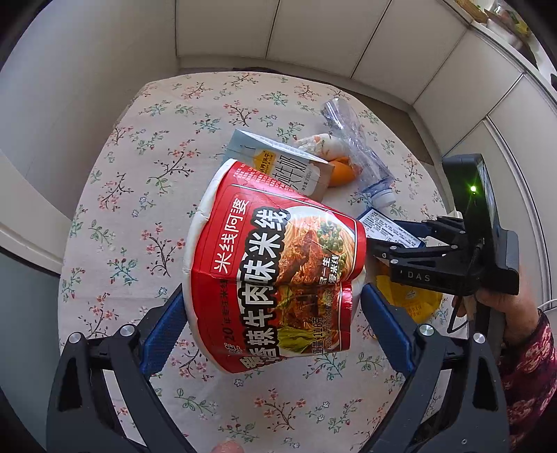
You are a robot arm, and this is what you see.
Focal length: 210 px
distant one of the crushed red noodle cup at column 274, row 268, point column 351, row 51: Point column 351, row 51
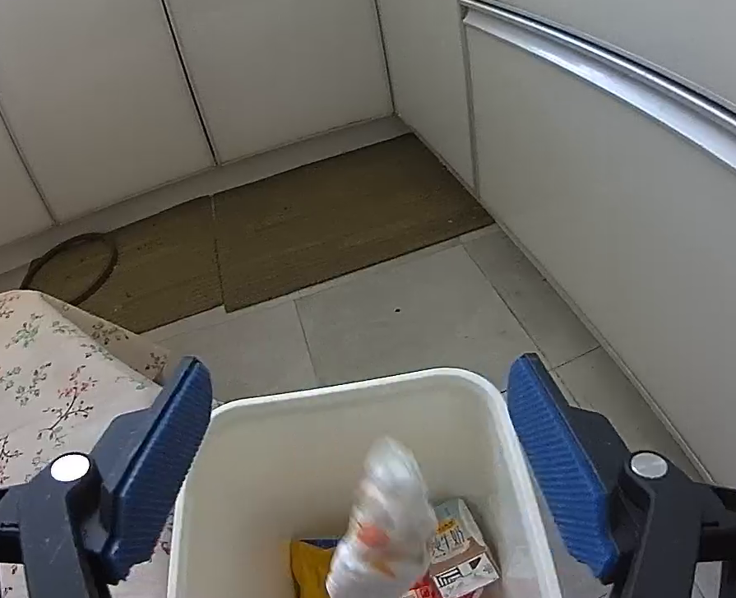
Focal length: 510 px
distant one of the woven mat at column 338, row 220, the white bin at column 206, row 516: The woven mat
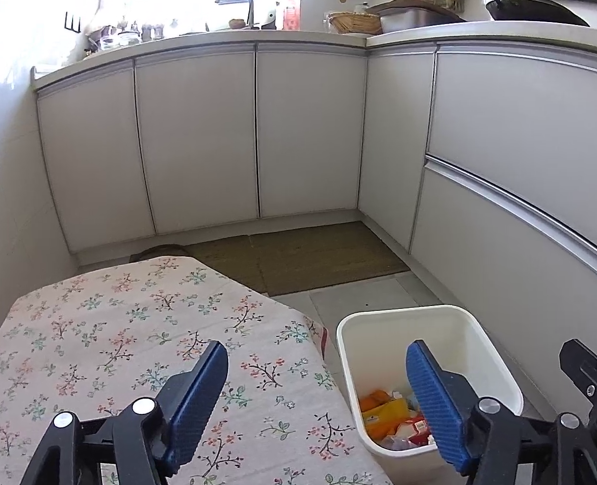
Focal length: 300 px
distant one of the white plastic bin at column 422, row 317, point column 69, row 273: Point column 69, row 273
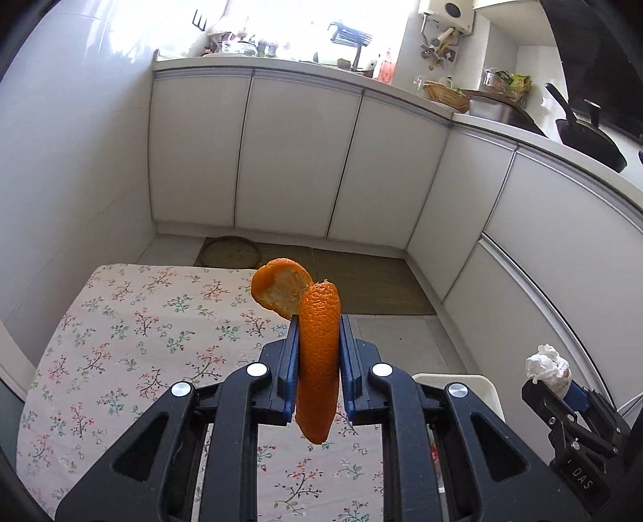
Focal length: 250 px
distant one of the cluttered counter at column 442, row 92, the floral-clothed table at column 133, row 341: The cluttered counter
